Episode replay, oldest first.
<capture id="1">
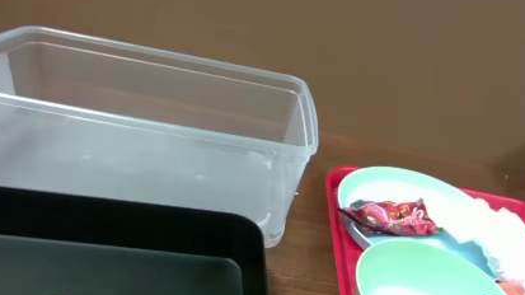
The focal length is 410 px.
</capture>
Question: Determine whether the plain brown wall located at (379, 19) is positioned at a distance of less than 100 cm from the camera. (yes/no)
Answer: Yes.

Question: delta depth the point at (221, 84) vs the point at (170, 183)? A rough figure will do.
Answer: It's 14 cm farther away.

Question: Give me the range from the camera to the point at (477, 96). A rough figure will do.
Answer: That's 58 cm.

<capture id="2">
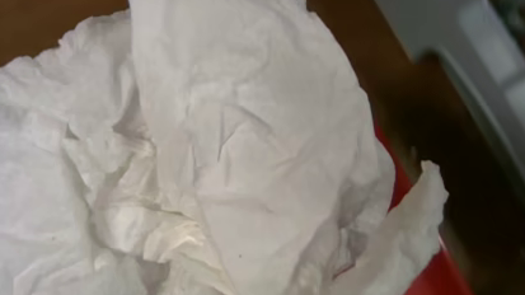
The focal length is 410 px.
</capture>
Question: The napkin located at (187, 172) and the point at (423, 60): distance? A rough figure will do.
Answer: Roughly 24 cm.

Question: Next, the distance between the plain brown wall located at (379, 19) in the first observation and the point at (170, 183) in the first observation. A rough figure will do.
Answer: About 36 cm apart.

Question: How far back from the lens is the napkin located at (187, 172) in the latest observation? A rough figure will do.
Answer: Approximately 8 cm.

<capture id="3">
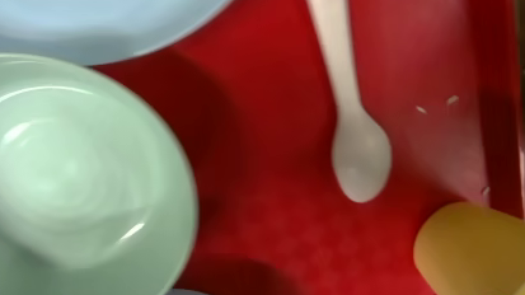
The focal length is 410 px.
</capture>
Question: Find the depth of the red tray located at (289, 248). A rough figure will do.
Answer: The red tray located at (289, 248) sits about 23 cm away.

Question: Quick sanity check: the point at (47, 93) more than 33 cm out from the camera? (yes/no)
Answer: No.

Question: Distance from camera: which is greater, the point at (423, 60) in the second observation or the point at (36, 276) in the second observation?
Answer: The point at (423, 60) in the second observation sits farther back.

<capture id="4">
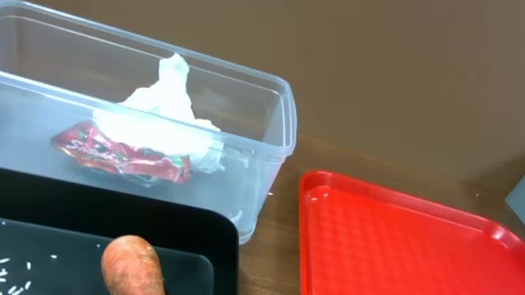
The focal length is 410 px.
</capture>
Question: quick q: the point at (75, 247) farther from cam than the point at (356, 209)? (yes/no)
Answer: No.

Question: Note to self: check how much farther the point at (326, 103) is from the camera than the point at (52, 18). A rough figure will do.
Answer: Around 15 cm, I think.

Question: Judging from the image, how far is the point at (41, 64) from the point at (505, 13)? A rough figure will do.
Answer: Roughly 57 cm.

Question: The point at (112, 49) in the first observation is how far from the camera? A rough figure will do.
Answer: That's 46 cm.

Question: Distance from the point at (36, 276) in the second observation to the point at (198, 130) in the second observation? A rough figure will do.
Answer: approx 5 cm

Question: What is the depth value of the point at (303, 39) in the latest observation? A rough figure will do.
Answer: Somewhere near 56 cm.

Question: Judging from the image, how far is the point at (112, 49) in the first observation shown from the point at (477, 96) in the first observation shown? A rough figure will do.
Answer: Roughly 49 cm.

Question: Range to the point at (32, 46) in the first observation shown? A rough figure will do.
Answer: Around 45 cm.

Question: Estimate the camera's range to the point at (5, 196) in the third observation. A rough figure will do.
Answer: I'd estimate 19 cm.

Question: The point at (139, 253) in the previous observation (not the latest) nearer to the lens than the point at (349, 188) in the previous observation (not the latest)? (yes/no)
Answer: Yes.

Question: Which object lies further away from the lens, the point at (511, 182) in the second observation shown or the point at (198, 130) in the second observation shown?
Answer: That would be the point at (511, 182) in the second observation shown.

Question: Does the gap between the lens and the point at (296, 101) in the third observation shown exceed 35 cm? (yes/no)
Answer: No.

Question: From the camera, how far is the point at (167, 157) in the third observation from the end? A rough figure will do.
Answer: 8 cm.

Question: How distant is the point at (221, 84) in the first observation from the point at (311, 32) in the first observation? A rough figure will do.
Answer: About 16 cm apart.

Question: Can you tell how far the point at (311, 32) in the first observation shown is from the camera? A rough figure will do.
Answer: It's 56 cm away.

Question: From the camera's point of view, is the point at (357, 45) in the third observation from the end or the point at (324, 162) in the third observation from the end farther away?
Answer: I think the point at (357, 45) in the third observation from the end.

